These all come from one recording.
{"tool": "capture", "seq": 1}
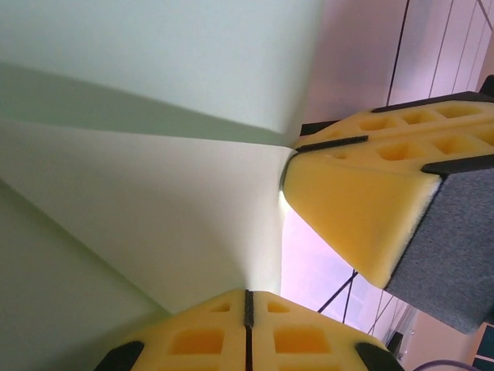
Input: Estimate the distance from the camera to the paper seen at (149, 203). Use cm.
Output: That's 6.9 centimetres.
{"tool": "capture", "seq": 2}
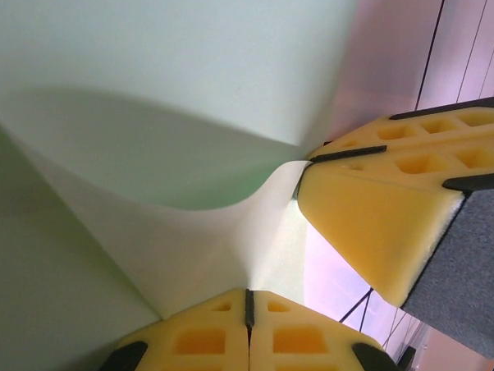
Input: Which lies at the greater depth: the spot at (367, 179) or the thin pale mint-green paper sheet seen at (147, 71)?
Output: The spot at (367, 179) sits farther back.
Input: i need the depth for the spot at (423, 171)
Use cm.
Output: Approximately 8.7 centimetres.
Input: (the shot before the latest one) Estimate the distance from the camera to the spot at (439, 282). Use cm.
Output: Depth: 8.5 centimetres.
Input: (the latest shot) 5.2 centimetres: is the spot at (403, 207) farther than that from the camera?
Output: yes
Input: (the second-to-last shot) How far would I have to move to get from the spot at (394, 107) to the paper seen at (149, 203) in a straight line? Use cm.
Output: Estimated: 9.1 centimetres.
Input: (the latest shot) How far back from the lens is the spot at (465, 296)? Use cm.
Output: Approximately 7.9 centimetres.
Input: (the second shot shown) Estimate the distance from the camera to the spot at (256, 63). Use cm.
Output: Depth: 7.3 centimetres.
